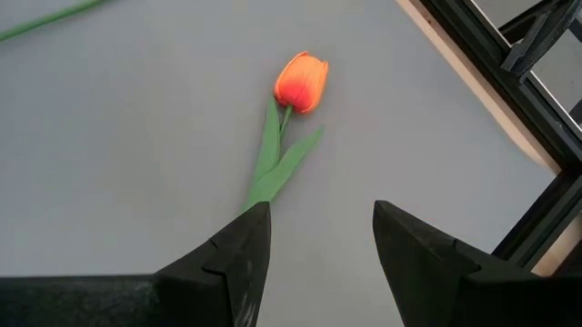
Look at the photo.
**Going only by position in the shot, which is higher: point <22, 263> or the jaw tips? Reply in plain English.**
In the shot, the jaw tips appear higher than point <22, 263>.

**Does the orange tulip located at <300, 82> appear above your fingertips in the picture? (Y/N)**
Y.

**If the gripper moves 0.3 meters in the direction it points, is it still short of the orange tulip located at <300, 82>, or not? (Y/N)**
N.

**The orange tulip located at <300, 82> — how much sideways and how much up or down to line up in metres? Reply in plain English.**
The end effector points straight at the orange tulip located at <300, 82> after shifting 0.007 meters left and 0.037 meters up.

